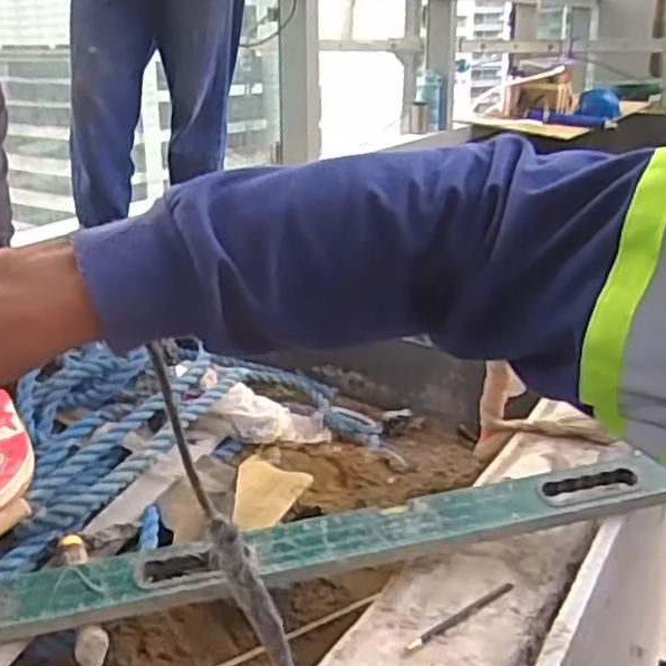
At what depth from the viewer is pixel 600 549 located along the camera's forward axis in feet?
2.771

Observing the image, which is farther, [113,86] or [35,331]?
[113,86]

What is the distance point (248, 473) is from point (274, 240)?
0.760m

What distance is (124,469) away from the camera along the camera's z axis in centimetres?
93.6

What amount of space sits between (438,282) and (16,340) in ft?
0.624

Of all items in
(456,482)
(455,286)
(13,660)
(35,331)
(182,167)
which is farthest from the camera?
(182,167)

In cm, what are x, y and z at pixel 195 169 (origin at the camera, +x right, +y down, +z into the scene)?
(-29.2, -35.0, 158.0)

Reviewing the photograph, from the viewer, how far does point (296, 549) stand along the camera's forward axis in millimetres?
845

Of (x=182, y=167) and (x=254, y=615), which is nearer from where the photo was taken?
(x=254, y=615)

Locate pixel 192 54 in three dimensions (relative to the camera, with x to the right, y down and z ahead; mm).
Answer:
(-258, -511, 1338)

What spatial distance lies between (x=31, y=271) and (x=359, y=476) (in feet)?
2.956

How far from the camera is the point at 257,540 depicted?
0.848 metres

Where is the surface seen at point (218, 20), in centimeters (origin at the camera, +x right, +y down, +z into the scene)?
(-20.9, -56.7, 132.2)

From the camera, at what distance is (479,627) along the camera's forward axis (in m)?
0.799

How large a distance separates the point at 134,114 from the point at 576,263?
1306 mm

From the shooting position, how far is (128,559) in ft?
2.723

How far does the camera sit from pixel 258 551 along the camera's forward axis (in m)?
0.843

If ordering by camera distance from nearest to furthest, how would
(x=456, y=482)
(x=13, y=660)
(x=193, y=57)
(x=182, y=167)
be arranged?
1. (x=13, y=660)
2. (x=456, y=482)
3. (x=193, y=57)
4. (x=182, y=167)

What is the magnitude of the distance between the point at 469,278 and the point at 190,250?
0.420 feet

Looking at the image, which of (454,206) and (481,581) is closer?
(454,206)

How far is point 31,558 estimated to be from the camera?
2.887 ft

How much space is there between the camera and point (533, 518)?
2.855ft

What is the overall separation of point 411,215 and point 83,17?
1.170 metres
